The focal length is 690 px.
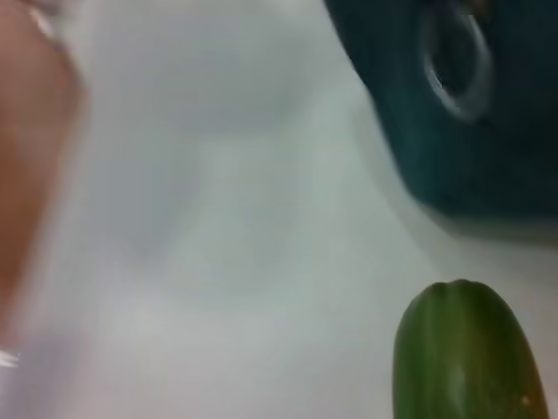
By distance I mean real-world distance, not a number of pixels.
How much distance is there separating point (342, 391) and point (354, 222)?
5.8cm

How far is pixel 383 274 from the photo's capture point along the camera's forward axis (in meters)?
0.221

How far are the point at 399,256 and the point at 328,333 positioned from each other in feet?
0.113

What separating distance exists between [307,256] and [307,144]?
1.91 inches

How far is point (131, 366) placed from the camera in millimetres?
222

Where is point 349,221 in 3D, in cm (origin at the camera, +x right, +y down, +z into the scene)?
(2.4, 0.4, 23.4)

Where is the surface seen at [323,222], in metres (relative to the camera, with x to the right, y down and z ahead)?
(0.015, 0.005, 0.236)

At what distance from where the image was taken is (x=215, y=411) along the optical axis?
0.683 ft

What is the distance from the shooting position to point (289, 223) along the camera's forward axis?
0.239 metres

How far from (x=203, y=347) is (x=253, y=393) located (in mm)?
23

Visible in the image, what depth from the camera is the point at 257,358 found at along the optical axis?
215 millimetres

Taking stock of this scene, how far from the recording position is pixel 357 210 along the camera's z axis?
23.6 centimetres

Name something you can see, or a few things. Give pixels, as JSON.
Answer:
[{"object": "cucumber", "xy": [468, 391]}, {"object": "zip ring", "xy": [457, 56]}]

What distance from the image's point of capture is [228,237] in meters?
0.242

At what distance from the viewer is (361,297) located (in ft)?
0.716
